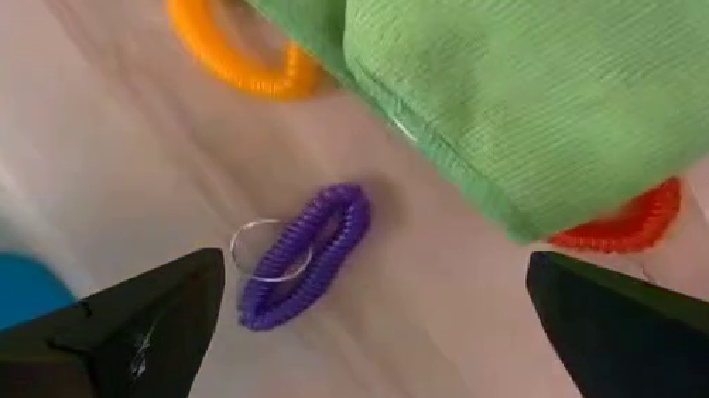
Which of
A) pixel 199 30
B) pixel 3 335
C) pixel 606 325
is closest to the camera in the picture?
pixel 3 335

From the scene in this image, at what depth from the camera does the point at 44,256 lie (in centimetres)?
18.5

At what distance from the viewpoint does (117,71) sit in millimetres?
169

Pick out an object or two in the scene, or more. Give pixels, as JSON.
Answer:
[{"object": "red ring", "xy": [623, 222]}, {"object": "purple coil ring", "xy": [305, 254]}, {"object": "orange ring", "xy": [236, 52]}]

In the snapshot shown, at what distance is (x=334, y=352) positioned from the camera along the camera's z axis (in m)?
0.187

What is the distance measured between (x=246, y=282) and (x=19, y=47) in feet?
0.418

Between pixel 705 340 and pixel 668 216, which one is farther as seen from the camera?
pixel 668 216

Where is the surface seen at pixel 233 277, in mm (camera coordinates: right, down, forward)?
(-49, 31, 181)

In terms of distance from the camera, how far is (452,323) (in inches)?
7.14

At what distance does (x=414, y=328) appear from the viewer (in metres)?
0.183

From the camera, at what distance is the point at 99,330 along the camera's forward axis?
0.060 meters

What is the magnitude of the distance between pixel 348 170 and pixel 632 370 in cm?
11.3

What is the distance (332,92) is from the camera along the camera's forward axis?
16.5cm

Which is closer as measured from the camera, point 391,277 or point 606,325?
point 606,325

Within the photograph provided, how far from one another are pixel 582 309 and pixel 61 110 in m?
0.188

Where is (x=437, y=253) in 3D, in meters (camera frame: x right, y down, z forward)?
(0.031, 0.021, 0.176)

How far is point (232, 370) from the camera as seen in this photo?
19.0cm

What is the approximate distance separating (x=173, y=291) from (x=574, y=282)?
7.3 cm
